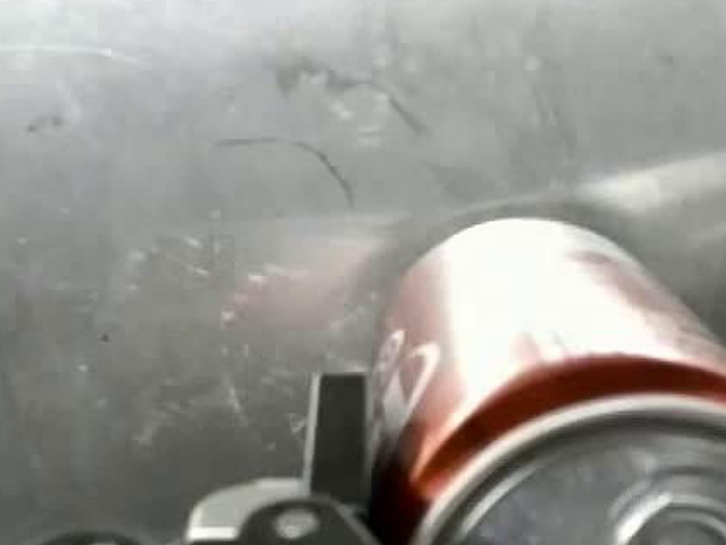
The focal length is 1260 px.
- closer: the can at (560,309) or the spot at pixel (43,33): the can at (560,309)
